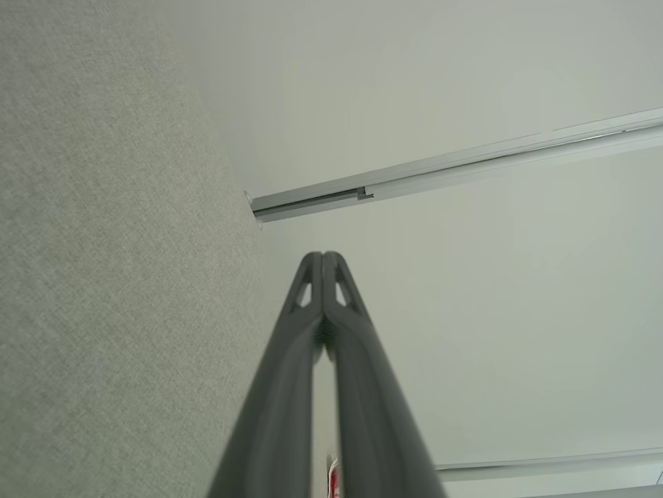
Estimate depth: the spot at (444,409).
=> 1023 millimetres
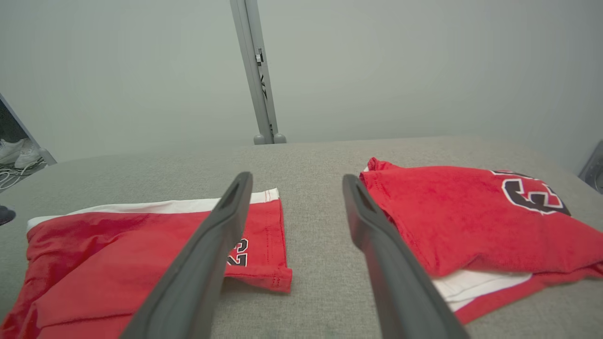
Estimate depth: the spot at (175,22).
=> 605 millimetres
